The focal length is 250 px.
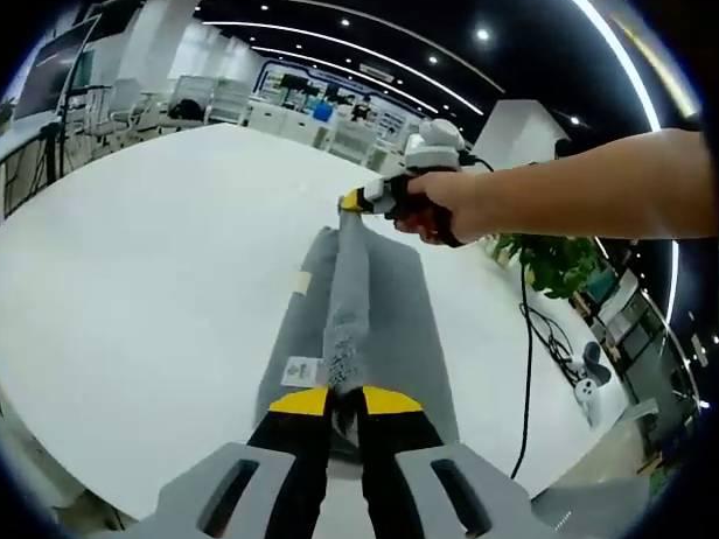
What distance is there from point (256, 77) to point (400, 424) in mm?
6987

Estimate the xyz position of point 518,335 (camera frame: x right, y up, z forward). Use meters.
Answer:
(0.352, -0.142, 0.452)

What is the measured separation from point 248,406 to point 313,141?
2702 millimetres

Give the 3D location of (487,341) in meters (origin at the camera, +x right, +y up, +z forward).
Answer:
(0.219, -0.121, 0.371)

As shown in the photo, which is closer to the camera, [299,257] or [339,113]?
[299,257]

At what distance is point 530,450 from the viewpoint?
206 mm

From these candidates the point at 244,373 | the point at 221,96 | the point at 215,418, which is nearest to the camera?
the point at 215,418

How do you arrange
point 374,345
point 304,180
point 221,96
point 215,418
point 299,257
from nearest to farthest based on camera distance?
point 215,418, point 374,345, point 299,257, point 304,180, point 221,96

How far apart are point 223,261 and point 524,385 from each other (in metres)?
0.49

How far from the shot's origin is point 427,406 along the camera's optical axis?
0.21m

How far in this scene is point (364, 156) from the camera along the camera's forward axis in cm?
253.0

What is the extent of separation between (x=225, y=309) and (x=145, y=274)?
0.10 meters

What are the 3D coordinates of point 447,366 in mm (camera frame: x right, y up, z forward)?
(112, -122, 282)

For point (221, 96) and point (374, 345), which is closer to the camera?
point (374, 345)

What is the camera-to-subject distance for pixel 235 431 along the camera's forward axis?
132 millimetres

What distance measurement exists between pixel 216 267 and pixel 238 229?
9.0 cm

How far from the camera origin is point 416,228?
0.30 m

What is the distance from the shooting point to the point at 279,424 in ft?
0.23

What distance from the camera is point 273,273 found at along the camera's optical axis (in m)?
0.28

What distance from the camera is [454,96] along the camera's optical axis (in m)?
4.07

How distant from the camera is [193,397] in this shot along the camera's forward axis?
134 mm

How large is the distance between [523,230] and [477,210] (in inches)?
1.89

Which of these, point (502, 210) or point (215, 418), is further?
point (502, 210)
